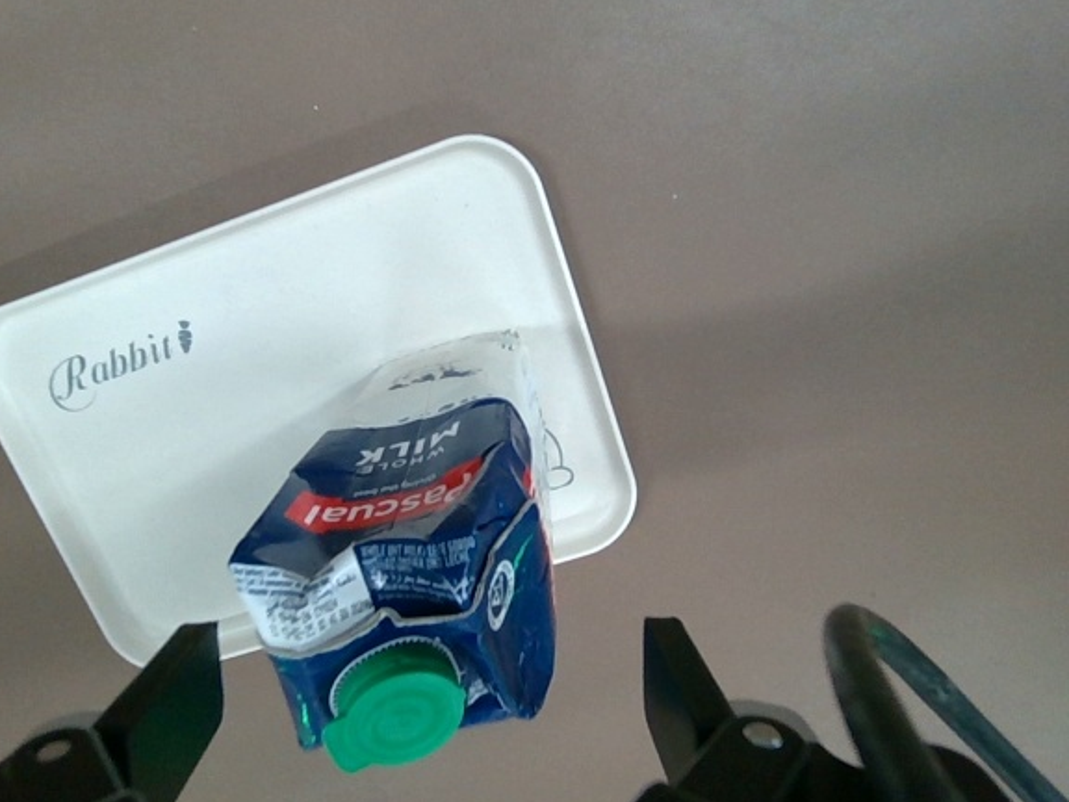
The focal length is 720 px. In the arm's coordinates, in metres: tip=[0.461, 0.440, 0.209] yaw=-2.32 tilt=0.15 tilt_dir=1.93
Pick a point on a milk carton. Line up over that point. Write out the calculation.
Milk carton: at (409, 552)
Spot straight below the gripper: (432, 631)
Offset right in the picture ≈ -0.003 m
Offset up in the picture ≈ 0.024 m
Picture right, in the arm's axes = (cos(yaw), sin(yaw)) = (cos(-2.32), sin(-2.32)) = (-0.681, -0.732)
Picture up, in the arm's axes = (-sin(yaw), cos(yaw)) = (0.732, -0.681)
Move = offset right · picture right + offset up · picture up = -0.003 · (-0.681, -0.732) + 0.024 · (0.732, -0.681) = (0.020, -0.014) m
Goal = tip + move = (0.461, 0.440) + (0.020, -0.014) = (0.481, 0.426) m
Distance to move = √(0.020² + (-0.014)²) = 0.024 m
Lined up to begin with (within 0.02 m)? 0.024 ≥ 0.02, so no
